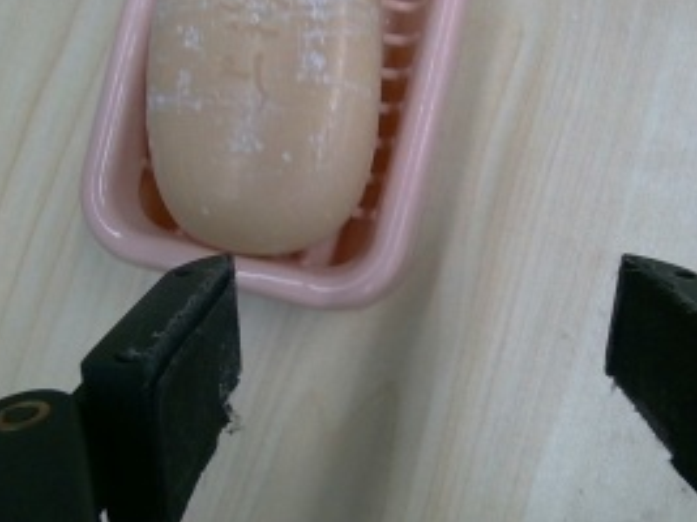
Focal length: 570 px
The z-distance from the camera to the pink slatted soap dish @ [416, 139] is 13.6 centimeters.
Measured in 3D, the distance from the pink slatted soap dish @ [416, 139] to pixel [580, 113] is 6.2 centimeters.
Pixel [325, 87] and pixel [473, 324] differ in depth, and the closer of them is pixel [325, 87].
